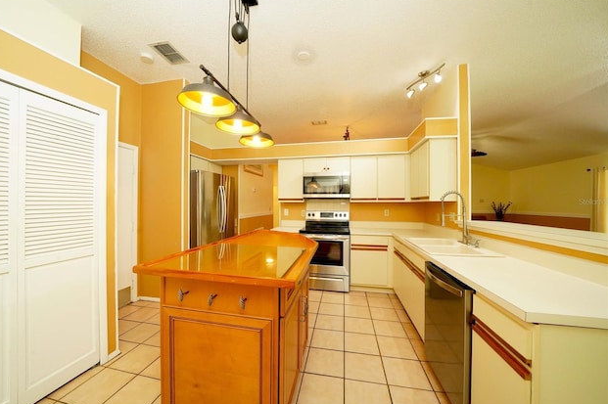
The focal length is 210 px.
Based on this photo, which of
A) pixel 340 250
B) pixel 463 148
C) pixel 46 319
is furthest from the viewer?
pixel 340 250

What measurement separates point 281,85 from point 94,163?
2.19 meters

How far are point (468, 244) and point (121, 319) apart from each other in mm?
3896

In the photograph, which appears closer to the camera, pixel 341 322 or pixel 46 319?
pixel 46 319

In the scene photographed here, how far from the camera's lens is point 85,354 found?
1638 millimetres

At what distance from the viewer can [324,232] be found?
3.40 meters

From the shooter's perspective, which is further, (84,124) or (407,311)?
(407,311)

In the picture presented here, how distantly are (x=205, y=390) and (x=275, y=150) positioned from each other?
3330 millimetres

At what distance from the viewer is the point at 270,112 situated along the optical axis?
11.8ft

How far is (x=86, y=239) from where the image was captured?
1.65 meters

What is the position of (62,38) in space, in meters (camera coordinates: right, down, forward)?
(-2.11, -1.42, 1.77)

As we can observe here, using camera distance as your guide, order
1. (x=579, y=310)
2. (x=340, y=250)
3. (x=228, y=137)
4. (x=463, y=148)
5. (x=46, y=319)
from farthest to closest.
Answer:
(x=228, y=137), (x=340, y=250), (x=463, y=148), (x=46, y=319), (x=579, y=310)

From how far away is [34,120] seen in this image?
1377mm

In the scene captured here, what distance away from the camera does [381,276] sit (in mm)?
3173

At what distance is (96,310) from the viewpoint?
5.53 ft

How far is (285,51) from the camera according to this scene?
2168mm

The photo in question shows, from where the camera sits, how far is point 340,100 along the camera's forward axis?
124 inches

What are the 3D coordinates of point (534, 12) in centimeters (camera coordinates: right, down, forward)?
(181, -150, 167)

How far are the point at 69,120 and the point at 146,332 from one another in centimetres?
211

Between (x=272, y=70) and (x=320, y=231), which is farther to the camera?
(x=320, y=231)

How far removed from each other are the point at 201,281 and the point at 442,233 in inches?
113

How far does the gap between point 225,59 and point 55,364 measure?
3.03 metres

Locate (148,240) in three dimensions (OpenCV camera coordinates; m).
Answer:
(-2.16, 0.53, 2.85)
